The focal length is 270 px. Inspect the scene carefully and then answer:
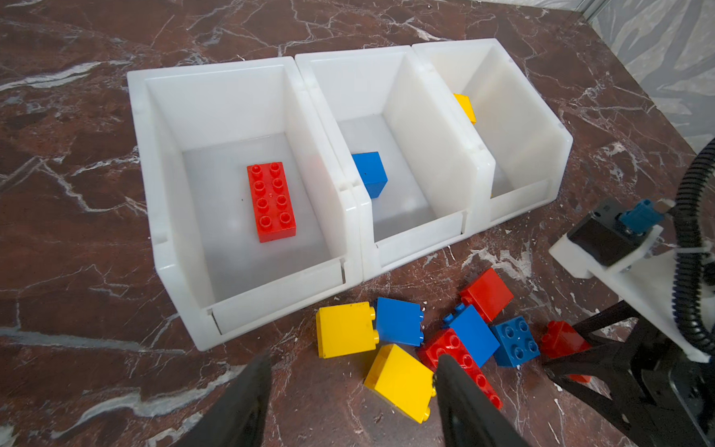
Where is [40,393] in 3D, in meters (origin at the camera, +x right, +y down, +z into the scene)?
(-0.203, 0.101, 0.173)

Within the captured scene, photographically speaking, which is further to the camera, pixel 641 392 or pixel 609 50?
pixel 609 50

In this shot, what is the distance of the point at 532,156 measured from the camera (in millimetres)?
303

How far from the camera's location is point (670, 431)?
0.17 m

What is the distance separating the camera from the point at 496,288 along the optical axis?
0.26 metres

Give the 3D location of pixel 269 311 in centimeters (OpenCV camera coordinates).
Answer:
(-6.1, 5.7, 19.0)

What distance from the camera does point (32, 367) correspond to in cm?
17.6

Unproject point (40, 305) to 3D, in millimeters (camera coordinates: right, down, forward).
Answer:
(-224, 54, 189)

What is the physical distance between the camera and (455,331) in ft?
0.78

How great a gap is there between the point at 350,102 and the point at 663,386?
12.02 inches

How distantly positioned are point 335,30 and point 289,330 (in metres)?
0.37

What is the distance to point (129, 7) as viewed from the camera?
30.8 centimetres

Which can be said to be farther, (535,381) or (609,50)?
(609,50)

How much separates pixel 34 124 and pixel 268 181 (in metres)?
0.21

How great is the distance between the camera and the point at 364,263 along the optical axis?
0.21 meters

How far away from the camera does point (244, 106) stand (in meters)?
0.24

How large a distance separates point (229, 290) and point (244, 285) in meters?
0.01

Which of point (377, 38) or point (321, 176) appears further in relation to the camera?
point (377, 38)

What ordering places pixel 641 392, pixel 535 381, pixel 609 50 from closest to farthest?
pixel 641 392
pixel 535 381
pixel 609 50

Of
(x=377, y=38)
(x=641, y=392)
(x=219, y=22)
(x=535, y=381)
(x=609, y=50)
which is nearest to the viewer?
(x=641, y=392)

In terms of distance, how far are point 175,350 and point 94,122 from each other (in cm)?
21.4

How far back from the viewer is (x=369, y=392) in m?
0.22

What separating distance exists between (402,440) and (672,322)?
187 mm
